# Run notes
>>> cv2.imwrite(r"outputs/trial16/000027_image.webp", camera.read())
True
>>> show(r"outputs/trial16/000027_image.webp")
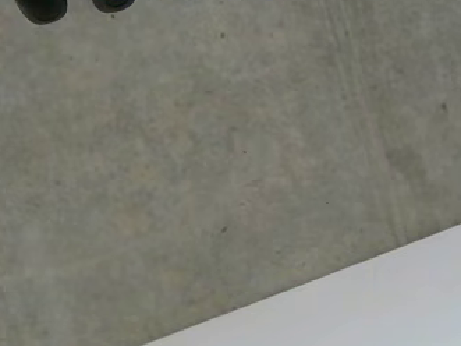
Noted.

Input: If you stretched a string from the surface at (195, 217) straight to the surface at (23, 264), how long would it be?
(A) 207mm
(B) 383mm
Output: A
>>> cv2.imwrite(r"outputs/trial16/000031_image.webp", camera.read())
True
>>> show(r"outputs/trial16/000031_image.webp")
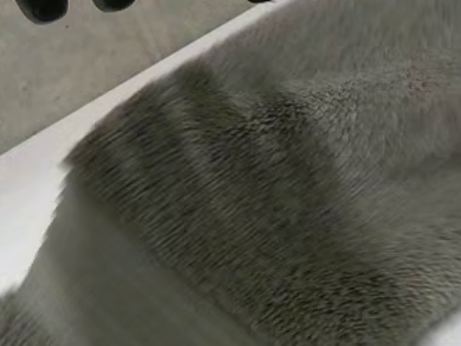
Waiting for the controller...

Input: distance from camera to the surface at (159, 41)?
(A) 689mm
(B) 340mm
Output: A
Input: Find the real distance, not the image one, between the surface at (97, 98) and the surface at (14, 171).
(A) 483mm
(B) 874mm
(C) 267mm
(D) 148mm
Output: D
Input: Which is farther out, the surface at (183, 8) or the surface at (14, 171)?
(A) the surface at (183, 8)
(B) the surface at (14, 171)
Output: A
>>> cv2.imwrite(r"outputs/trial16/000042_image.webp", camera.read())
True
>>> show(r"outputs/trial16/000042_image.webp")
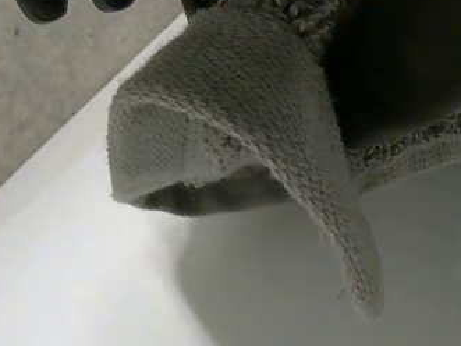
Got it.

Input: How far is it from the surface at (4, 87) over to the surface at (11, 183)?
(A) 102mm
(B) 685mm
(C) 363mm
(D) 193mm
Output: A
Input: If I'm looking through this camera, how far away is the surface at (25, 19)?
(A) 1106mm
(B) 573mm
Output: B
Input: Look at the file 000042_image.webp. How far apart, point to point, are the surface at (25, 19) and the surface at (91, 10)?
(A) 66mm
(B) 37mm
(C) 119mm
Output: A
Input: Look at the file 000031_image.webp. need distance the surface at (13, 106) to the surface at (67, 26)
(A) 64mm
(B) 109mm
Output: B
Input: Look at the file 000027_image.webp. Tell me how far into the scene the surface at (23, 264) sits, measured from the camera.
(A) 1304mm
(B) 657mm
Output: B
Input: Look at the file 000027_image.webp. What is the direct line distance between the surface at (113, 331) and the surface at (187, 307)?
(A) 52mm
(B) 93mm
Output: B
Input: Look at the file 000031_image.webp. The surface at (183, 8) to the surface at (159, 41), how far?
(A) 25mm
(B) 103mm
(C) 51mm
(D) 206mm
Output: C
